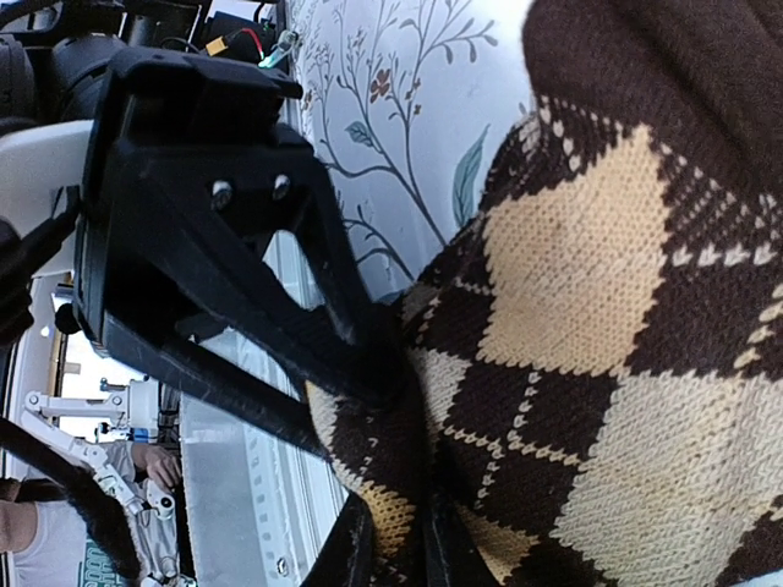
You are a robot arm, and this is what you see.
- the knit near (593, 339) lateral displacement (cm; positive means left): -3
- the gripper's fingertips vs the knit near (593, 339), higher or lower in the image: lower
